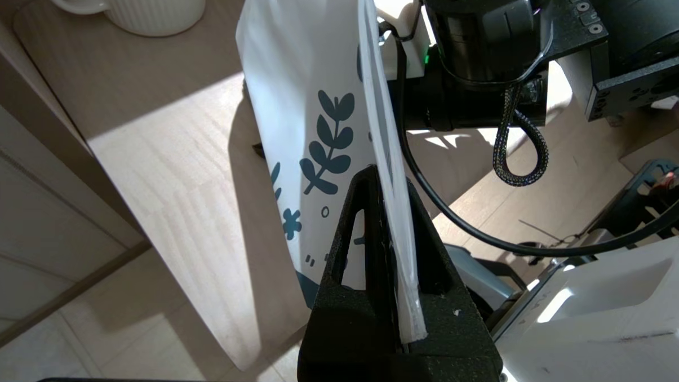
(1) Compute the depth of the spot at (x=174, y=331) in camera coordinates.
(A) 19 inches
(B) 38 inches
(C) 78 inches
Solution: B
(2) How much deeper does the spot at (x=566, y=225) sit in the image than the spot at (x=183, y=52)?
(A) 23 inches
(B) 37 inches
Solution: B
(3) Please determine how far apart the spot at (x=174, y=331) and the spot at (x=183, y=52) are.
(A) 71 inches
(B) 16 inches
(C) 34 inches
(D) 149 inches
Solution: C
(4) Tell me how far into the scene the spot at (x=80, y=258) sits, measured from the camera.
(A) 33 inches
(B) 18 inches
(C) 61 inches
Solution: A
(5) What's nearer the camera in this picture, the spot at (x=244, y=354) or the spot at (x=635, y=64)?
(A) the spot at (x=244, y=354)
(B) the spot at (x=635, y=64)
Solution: B
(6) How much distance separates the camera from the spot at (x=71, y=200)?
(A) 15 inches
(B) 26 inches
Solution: B
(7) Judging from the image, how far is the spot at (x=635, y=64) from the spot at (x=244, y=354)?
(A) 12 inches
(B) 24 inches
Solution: A
